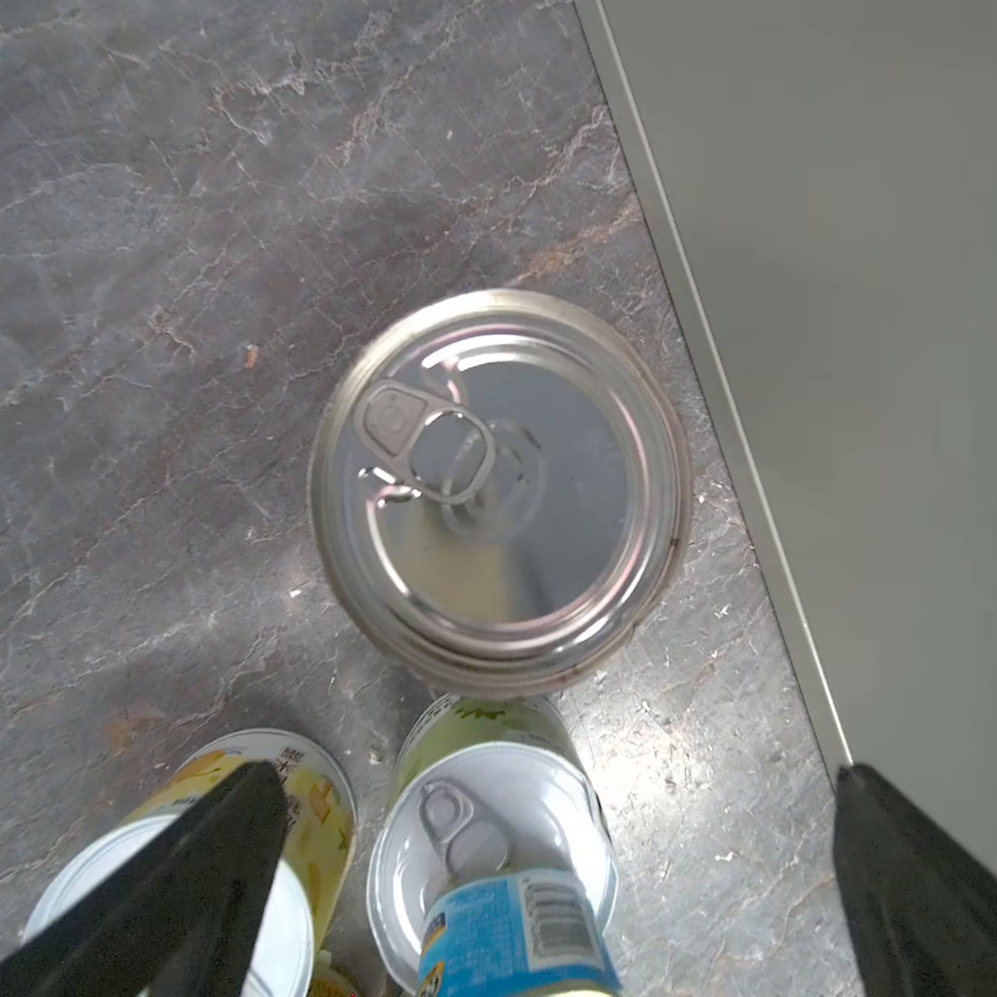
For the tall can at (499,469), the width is 8 cm.
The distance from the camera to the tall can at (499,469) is 13 cm.
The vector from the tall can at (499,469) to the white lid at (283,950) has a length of 14 cm.
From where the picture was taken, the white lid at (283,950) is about 16 cm away.
